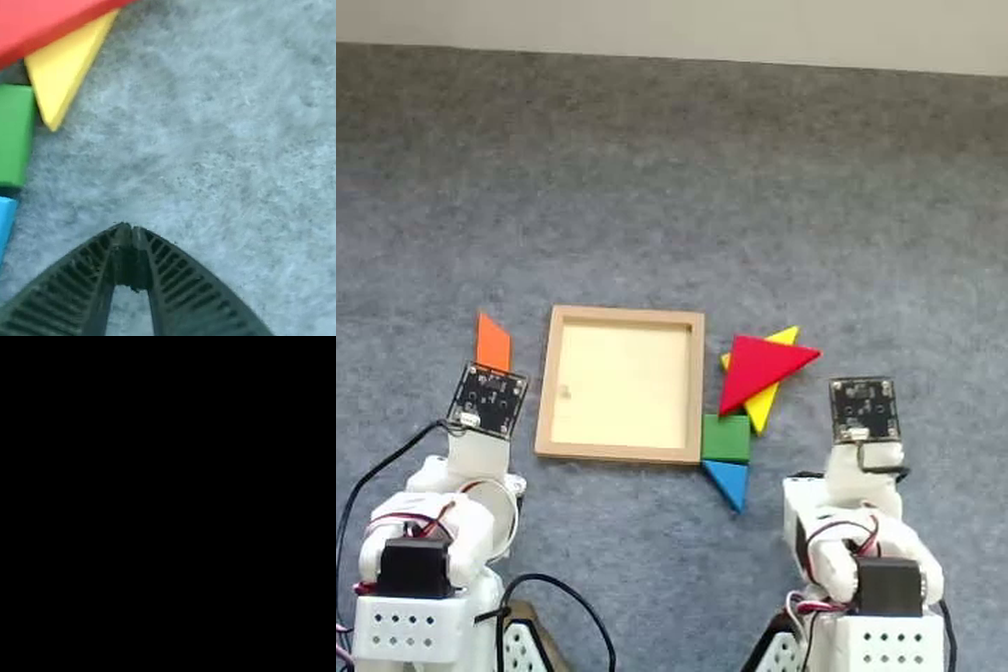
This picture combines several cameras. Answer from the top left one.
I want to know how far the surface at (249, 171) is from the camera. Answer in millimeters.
approximately 141 millimeters

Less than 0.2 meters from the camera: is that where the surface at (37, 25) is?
yes

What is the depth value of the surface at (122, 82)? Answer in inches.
approximately 5.6 inches

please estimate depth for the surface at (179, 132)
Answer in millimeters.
approximately 141 millimeters

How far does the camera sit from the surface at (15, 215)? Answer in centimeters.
approximately 13.5 centimeters

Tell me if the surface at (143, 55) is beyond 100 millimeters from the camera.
yes

